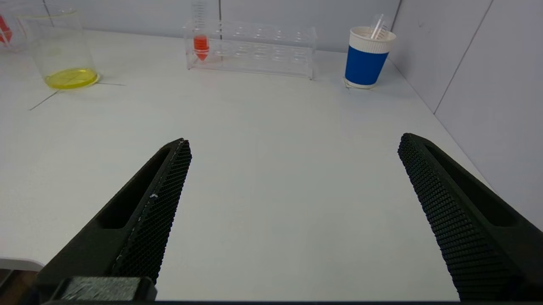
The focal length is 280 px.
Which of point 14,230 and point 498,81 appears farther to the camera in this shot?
point 498,81

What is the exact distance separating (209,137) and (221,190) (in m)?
0.096

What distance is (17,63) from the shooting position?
0.480 meters

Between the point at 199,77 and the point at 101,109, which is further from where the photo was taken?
the point at 199,77

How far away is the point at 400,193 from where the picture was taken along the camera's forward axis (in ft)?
0.988

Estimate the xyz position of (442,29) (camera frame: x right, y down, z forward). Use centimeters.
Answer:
(27.2, -20.5, 44.2)

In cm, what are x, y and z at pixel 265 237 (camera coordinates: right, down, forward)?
(-0.7, 7.2, 24.6)

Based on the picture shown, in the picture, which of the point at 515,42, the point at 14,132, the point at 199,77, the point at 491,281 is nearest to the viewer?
the point at 491,281

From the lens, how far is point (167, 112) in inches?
15.57

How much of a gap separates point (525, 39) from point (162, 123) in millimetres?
432

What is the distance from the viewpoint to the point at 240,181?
0.298 meters

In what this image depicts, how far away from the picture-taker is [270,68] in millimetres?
527

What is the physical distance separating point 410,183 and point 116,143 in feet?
1.144

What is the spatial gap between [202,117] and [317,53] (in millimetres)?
373

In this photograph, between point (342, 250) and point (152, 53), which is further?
point (152, 53)

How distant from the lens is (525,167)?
0.281 metres

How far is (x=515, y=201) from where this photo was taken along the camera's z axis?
0.290 metres

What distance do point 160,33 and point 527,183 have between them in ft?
2.394

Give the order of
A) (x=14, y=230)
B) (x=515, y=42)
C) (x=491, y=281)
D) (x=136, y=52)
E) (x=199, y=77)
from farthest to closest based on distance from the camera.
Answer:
(x=136, y=52) > (x=199, y=77) > (x=515, y=42) > (x=14, y=230) > (x=491, y=281)

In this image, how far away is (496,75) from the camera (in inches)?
12.86

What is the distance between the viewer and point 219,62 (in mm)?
522

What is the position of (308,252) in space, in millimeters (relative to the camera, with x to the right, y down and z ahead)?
(30, 83, 237)

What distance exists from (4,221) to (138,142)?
140 millimetres
